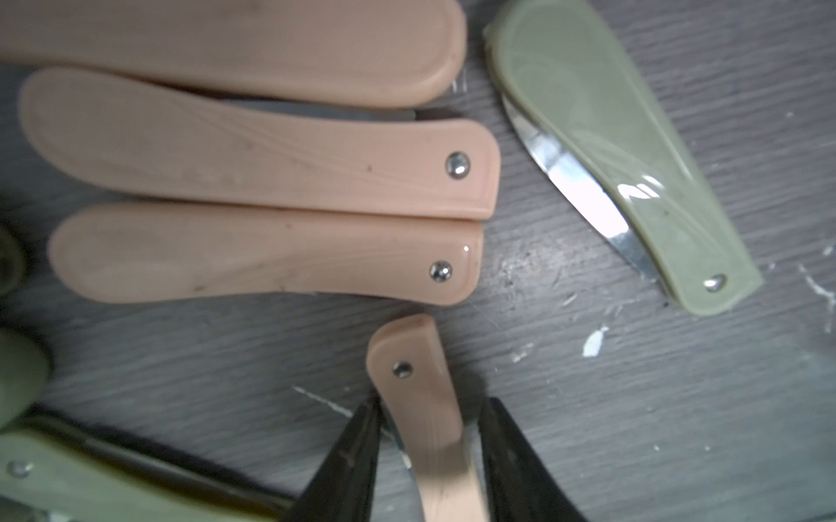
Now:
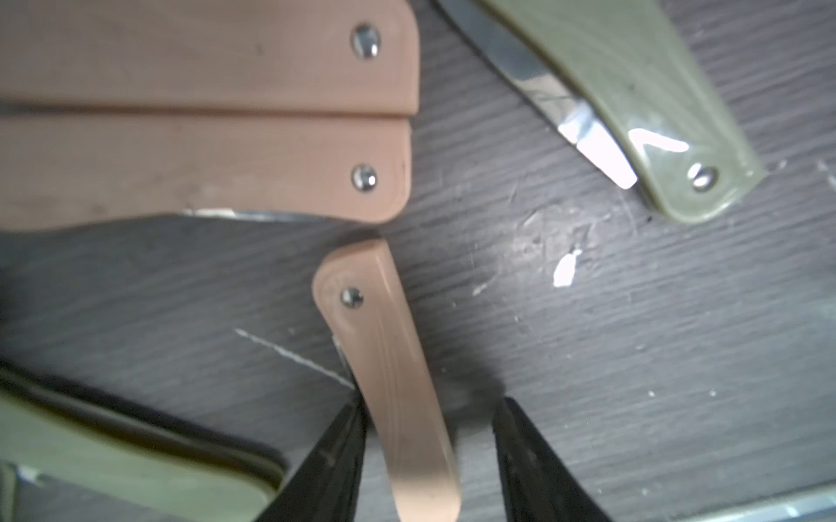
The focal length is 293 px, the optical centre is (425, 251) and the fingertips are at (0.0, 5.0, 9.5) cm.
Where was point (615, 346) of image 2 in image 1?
[630, 407]
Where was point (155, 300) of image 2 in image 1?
[221, 359]
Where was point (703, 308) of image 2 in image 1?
[704, 377]
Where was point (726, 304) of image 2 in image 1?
[722, 374]
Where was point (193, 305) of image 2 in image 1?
[257, 364]
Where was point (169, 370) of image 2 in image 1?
[222, 423]
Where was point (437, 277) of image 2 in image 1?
[484, 346]
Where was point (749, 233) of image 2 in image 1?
[743, 318]
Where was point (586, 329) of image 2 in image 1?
[607, 392]
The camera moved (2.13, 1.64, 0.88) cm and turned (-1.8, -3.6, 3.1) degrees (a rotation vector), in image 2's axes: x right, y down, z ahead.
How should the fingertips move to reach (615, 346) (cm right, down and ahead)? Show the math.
In image 1: (630, 407)
Lens distortion: small
Corrected for the turn = (630, 407) rotated by (1.8, 3.6, -3.1) degrees = (663, 390)
Parallax in x = 663 - 615 = 48 px
Pixels from centre = 663 - 425 = 238 px
Depth = (focal length * move right - pixels from centre * move ahead) / parallax = (293 * 2.13 - 238 * 0.88) / 48 = (624.09 - 209.44) / 48 = 414.65 / 48 = 8.6 cm
Right of the camera ~ 5.6 cm
Down from the camera ~ 2.6 cm
From the fingertips = (right, down, depth) - fingertips = (5.6, 2.6, 8.6) - (0.0, 5.0, 9.5) = (5.6, -2.4, -0.9) cm
Between the fingers? no
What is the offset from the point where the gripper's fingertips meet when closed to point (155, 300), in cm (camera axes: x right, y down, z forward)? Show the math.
In image 1: (221, 359)
Lens distortion: small
Corrected for the turn = (221, 359) rotated by (1.8, 3.6, -3.1) degrees = (255, 354)
Parallax in x = 255 - 155 = 100 px
Pixels from centre = 255 - 425 = -170 px
Depth = (focal length * move right - pixels from centre * move ahead) / parallax = (293 * 2.13 - (-170) * 0.88) / 100 = (624.09 - (-149.6)) / 100 = 773.69 / 100 = 7.7 cm
Right of the camera = (x - centre x) * depth / focal length = (155 - 425) * 7.7 / 293 = -7.1 cm
Down from the camera = (y - centre y) * depth / focal length = (300 - 251) * 7.7 / 293 = 1.3 cm
From the fingertips = (right, down, depth) - fingertips = (-7.1, 1.3, 7.7) - (0.0, 5.0, 9.5) = (-7.1, -3.7, -1.8) cm
Between the fingers? no
